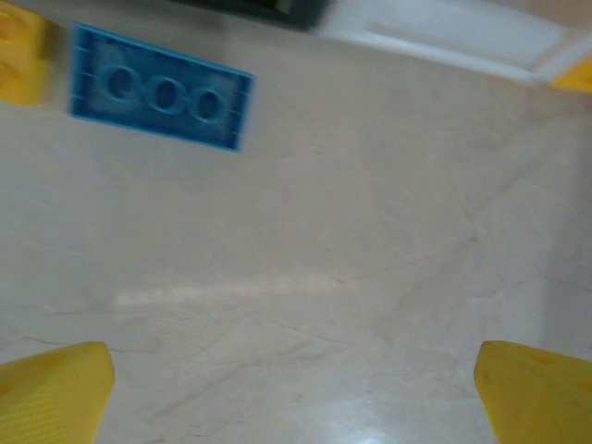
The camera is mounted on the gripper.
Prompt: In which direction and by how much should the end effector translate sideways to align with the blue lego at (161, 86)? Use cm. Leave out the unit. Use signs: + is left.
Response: 5

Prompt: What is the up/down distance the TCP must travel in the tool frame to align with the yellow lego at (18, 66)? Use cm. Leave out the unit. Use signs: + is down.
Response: -7

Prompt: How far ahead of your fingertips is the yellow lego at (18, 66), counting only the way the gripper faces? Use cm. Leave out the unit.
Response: 7

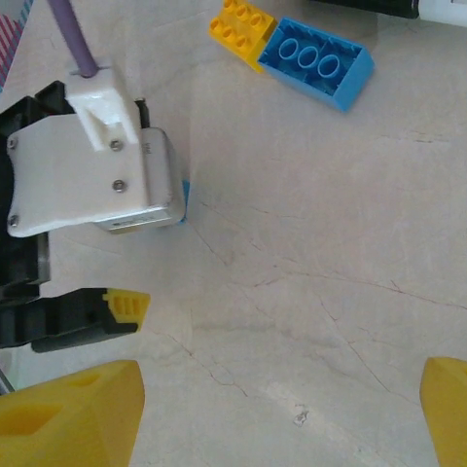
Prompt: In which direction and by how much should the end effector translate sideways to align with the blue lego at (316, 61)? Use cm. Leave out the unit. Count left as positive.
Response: -2

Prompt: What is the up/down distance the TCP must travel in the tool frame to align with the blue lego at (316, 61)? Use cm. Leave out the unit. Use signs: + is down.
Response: -7

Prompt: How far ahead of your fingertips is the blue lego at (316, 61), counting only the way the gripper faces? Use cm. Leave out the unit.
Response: 17

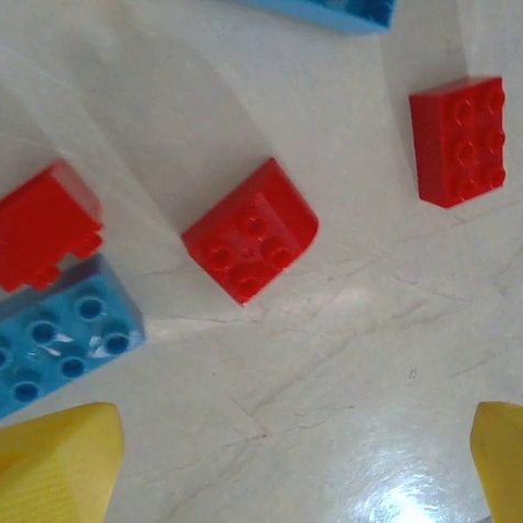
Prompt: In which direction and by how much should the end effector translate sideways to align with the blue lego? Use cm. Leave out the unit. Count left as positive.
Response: 8

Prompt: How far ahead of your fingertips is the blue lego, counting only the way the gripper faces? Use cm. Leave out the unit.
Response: 5

